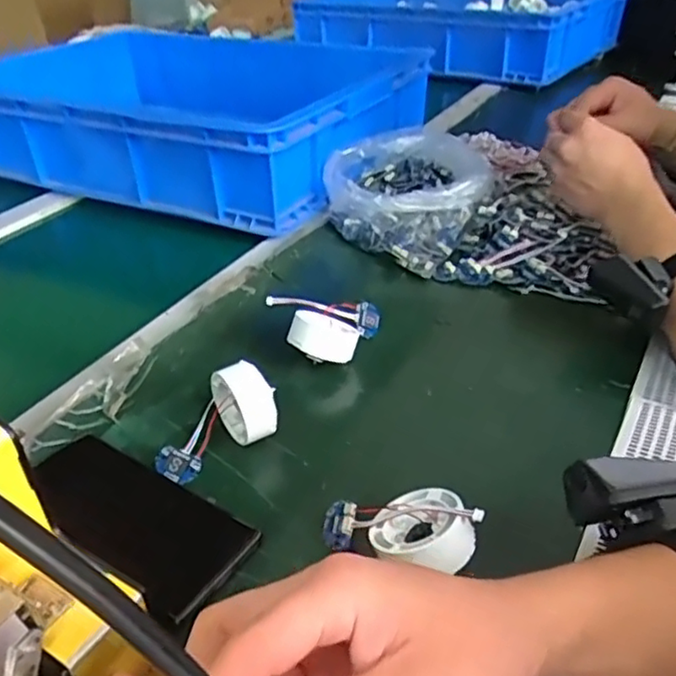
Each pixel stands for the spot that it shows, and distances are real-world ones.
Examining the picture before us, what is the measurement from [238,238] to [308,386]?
273 millimetres

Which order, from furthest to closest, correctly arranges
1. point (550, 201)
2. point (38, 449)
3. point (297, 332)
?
1. point (550, 201)
2. point (297, 332)
3. point (38, 449)

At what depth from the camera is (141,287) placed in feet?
2.857

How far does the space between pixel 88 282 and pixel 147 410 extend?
1.660 ft

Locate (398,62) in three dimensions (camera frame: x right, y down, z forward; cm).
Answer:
(8.0, -36.7, 89.4)

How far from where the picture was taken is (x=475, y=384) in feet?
1.645

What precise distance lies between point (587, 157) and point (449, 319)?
0.186 metres

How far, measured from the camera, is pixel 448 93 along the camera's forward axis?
127.7 centimetres

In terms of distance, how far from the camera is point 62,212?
80.8 centimetres

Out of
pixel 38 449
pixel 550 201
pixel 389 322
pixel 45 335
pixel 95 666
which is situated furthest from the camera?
pixel 45 335

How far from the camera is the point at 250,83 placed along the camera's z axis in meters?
1.076

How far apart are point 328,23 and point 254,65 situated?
1.076 feet

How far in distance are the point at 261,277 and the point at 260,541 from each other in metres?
0.301

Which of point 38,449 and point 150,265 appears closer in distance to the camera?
point 38,449

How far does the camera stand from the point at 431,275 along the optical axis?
637mm

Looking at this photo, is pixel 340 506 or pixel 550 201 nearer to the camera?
pixel 340 506

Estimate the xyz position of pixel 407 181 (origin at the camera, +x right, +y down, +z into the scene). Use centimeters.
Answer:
(8.2, -18.5, 78.3)

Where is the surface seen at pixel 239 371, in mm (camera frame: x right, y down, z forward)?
(-66, 23, 428)

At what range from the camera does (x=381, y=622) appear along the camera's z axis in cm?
20.6

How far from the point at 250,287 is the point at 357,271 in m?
0.127

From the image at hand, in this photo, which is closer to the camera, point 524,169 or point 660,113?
point 660,113

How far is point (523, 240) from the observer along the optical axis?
2.092 feet

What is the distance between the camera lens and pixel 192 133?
2.152ft
